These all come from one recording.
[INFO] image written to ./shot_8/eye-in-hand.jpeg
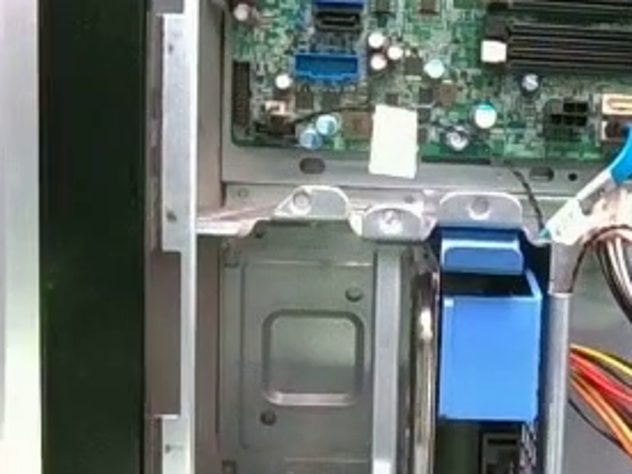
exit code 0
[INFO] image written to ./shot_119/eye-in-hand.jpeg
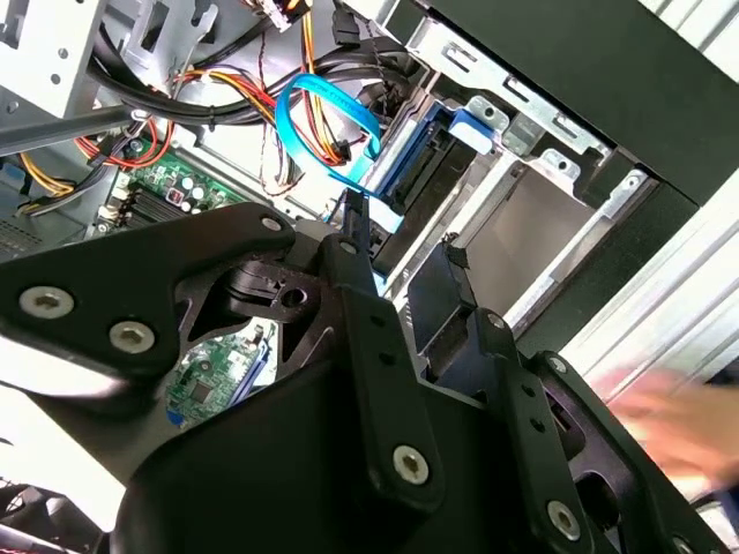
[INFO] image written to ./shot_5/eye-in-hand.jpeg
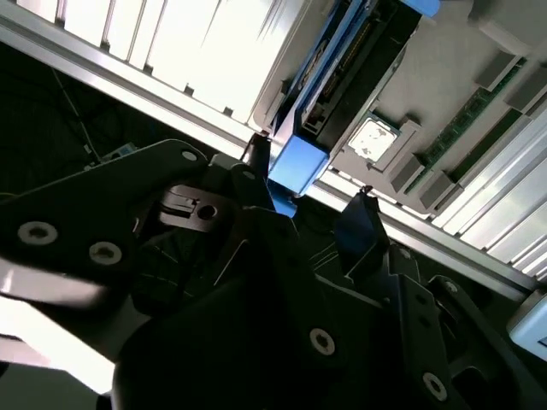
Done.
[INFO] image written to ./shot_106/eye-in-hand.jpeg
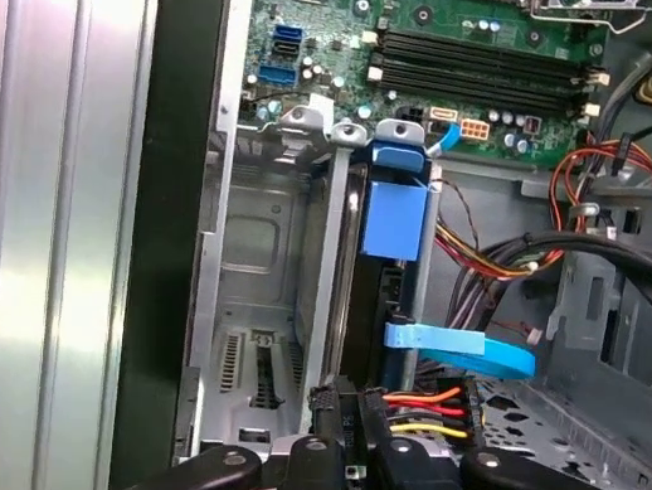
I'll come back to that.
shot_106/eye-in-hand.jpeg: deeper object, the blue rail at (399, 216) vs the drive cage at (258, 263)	The drive cage.
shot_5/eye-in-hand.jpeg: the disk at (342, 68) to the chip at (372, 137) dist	16 centimetres.
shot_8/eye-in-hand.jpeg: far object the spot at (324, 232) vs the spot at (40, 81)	The spot at (324, 232).
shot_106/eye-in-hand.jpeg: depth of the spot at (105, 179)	32 centimetres.
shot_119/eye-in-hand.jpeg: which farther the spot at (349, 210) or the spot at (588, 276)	The spot at (588, 276).
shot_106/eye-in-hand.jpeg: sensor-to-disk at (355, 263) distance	19 centimetres.
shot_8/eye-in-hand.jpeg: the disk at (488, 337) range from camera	19 centimetres.
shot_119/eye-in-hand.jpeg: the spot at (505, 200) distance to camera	34 centimetres.
